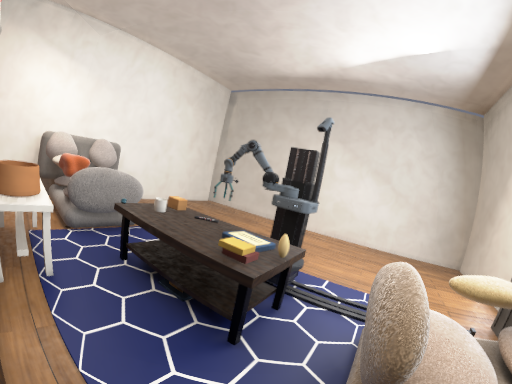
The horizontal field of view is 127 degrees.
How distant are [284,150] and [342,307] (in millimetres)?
3713

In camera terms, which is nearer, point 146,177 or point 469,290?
point 469,290

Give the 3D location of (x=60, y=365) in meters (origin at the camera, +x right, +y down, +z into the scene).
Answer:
(-0.755, 0.670, 0.478)

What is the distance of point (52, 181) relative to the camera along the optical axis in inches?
98.87

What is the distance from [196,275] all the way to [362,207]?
3462 millimetres

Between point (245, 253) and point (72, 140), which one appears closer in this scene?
point (245, 253)

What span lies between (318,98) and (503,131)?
3579 millimetres

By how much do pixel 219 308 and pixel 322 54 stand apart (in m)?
3.464

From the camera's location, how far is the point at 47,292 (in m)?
0.816

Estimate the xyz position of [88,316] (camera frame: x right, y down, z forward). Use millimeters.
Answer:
(-829, 616, 817)

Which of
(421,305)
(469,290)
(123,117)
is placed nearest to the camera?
(421,305)

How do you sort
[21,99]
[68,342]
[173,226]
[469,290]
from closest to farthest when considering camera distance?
[68,342] → [469,290] → [173,226] → [21,99]

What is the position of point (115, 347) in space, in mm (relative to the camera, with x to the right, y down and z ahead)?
(-605, 669, 709)

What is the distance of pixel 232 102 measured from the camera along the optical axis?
5.563 m

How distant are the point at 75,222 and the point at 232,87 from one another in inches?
182.75

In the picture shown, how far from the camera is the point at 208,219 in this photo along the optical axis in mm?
1639

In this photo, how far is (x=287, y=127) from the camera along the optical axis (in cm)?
476.2

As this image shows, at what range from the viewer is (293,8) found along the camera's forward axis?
205.9 cm

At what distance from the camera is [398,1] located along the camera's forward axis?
1411mm

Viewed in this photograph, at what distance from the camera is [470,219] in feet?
9.235

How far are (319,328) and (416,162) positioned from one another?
11.726 feet

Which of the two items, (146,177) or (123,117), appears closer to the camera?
(123,117)

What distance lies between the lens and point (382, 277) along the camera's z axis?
75.3 cm
